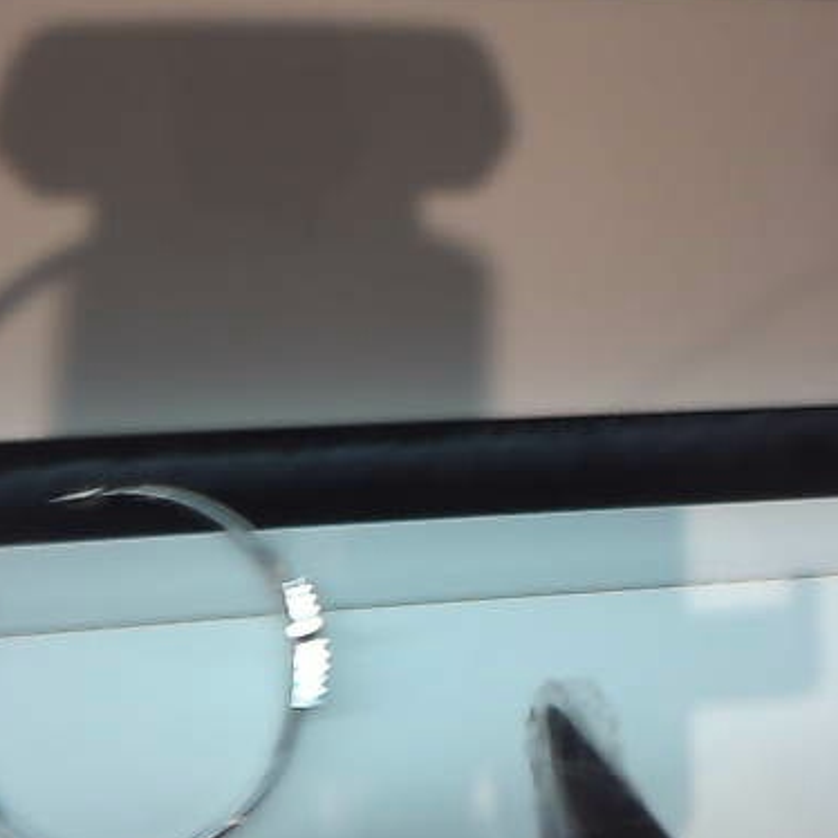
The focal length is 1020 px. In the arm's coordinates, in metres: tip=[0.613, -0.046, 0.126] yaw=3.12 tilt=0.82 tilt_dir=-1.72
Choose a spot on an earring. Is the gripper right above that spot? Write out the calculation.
Earring: pixel (140, 675)
Going straight down, the gripper lands at: (236, 665)
Gap right in the picture: about -0.015 m
Gap up in the picture: about -0.001 m
Picture right, in the arm's axes = (cos(yaw), sin(yaw)) = (cos(3.12), sin(3.12)) = (-1.000, 0.022)
Picture up, in the arm's axes = (-sin(yaw), cos(yaw)) = (-0.022, -1.000)
Move = gap right * picture right + gap up * picture up = -0.015 * (-1.000, 0.022) + (-0.001) * (-0.022, -1.000) = (0.015, 0.001) m
Goal = tip + move = (0.613, -0.046) + (0.015, 0.001) = (0.628, -0.045) m
Length of the move = sqrt(0.015^2 + 0.001^2) = 0.015 m
Lined up (within 0.02 m)? 0.015 < 0.02, so yes
